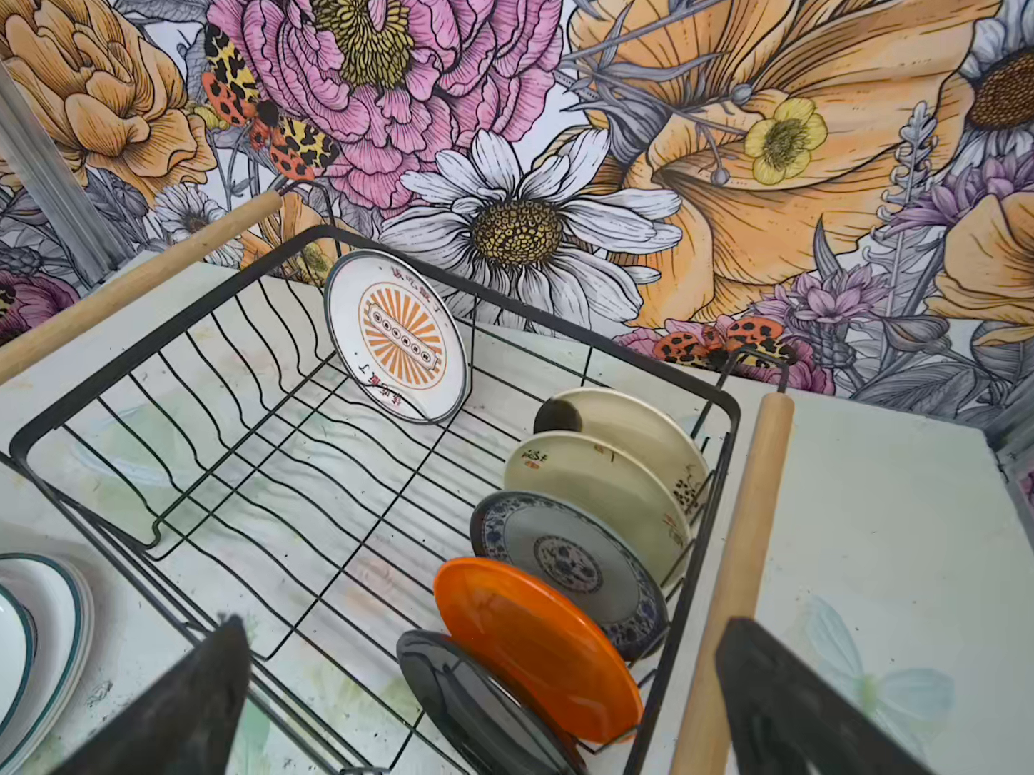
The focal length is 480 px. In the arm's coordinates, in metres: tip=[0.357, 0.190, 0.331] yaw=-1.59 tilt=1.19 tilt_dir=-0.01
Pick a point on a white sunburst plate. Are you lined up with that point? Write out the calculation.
White sunburst plate: pixel (391, 324)
Spot straight below the gripper: below the picture
Gap right in the picture ≈ -0.091 m
Gap up in the picture ≈ 0.329 m
Picture right, in the arm's axes = (cos(yaw), sin(yaw)) = (cos(-1.59), sin(-1.59)) = (-0.019, -1.000)
Picture up, in the arm's axes = (-sin(yaw), cos(yaw)) = (1.000, -0.019)
Move = gap right × picture right + gap up × picture up = -0.091 × (-0.019, -1.000) + 0.329 × (1.000, -0.019) = (0.331, 0.085) m
New position = tip + move = (0.357, 0.190) + (0.331, 0.085) = (0.688, 0.275) m
Length of the move = √(0.331² + 0.085²) = 0.342 m
Lined up (within 0.02 m)? 0.342 ≥ 0.02, so no
